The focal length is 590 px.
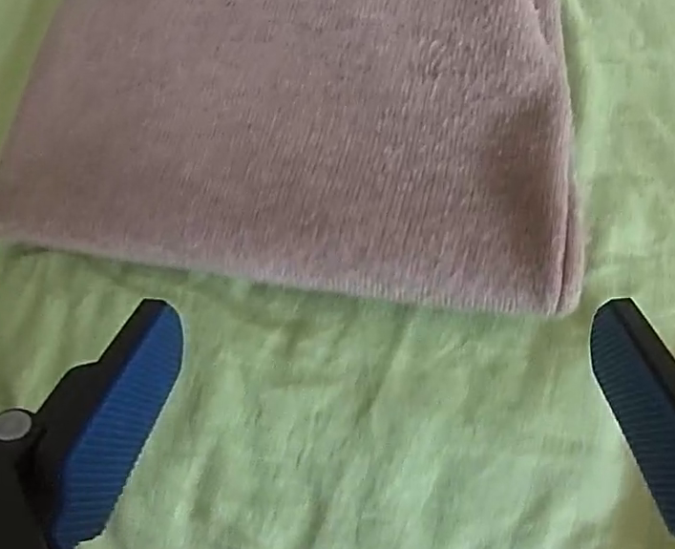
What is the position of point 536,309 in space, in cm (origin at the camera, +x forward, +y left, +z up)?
(15.9, -5.5, -1.1)

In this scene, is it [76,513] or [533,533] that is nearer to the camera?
[76,513]

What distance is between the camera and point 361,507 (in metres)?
0.174

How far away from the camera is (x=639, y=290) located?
0.586ft

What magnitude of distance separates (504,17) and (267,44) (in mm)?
83

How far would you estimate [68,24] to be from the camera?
21.9cm

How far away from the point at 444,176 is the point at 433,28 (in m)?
0.052

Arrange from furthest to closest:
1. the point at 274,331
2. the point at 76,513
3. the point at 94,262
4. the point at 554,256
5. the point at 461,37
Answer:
the point at 94,262, the point at 274,331, the point at 461,37, the point at 554,256, the point at 76,513

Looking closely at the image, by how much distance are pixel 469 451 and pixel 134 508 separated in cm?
11.6

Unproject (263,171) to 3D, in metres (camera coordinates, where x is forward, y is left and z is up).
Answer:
(0.185, 0.024, 0.032)

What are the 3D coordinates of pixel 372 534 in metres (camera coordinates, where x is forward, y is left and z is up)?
(0.171, -0.009, -0.082)

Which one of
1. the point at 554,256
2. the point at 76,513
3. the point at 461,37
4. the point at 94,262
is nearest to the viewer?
the point at 76,513

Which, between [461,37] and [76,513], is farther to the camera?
[461,37]

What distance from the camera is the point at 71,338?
219 millimetres

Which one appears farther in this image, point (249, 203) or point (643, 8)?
point (643, 8)

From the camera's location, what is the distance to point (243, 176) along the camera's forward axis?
18.6cm

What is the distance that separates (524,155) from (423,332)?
0.211 feet

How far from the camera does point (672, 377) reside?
8.2 centimetres

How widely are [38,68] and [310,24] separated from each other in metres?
0.125

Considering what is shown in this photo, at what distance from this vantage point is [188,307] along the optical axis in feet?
0.691

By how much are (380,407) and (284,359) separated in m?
0.036

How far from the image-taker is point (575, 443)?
16.5cm

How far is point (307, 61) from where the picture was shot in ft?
0.624
